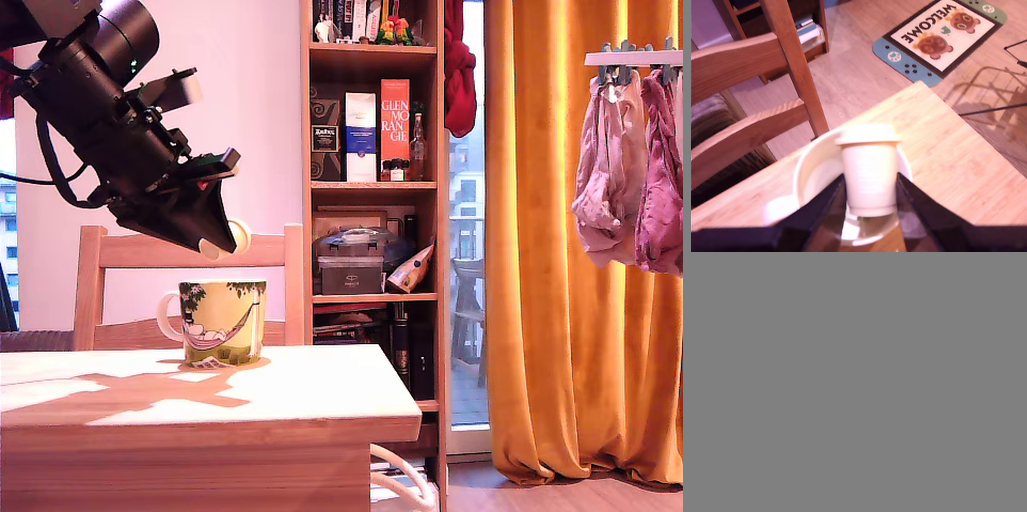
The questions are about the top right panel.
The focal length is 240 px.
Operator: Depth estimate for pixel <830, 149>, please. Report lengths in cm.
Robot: 18.9 cm.
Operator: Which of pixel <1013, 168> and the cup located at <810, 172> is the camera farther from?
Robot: Pixel <1013, 168>.
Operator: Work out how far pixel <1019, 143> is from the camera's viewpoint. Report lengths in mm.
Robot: 1091 mm.
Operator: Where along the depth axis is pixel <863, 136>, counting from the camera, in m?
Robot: 0.105 m.
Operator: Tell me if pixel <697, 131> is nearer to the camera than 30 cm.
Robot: Nope.
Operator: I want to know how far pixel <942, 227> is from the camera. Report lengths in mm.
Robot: 72 mm.
